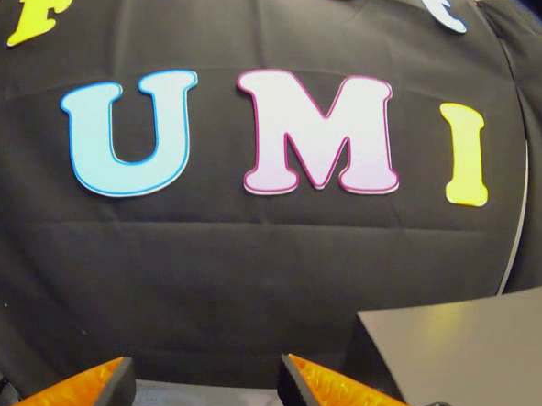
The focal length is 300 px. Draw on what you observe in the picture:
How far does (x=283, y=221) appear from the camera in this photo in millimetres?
266

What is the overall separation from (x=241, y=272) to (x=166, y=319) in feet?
0.34

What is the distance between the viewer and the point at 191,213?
0.26 meters

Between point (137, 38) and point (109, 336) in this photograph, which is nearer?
point (137, 38)

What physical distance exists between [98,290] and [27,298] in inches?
4.03

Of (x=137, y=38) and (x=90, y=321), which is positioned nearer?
(x=137, y=38)

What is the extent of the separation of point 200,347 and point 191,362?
0.04m

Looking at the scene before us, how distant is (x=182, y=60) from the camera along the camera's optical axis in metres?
0.24

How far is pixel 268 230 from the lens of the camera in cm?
26.5

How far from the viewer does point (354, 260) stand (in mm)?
276

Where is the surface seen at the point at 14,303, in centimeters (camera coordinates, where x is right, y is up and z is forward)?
(-30.0, -12.8, 23.9)

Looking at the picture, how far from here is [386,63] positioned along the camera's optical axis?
0.860 ft

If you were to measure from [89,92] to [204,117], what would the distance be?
0.12 meters

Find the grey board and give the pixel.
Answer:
(485, 354)

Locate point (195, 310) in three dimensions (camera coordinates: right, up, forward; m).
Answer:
(-0.074, -0.124, 0.278)

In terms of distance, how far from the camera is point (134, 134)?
24.5 centimetres

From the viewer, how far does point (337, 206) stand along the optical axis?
0.27 metres
